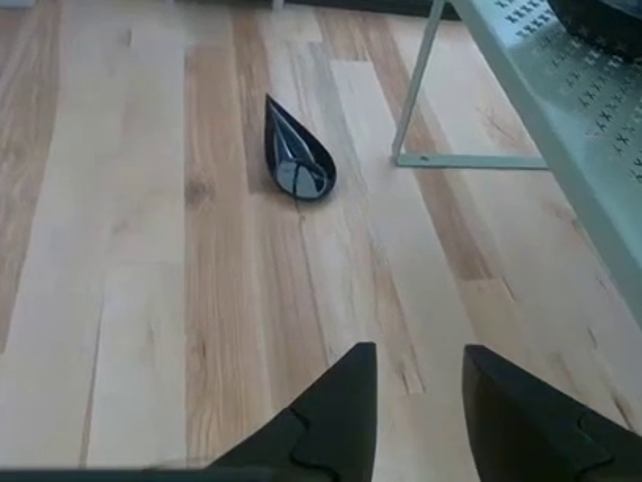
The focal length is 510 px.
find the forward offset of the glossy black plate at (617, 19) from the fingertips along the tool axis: Approx. 18.7cm.
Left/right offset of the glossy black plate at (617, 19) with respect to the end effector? Right by 11.0cm.
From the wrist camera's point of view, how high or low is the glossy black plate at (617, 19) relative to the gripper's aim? Up by 8.8cm.
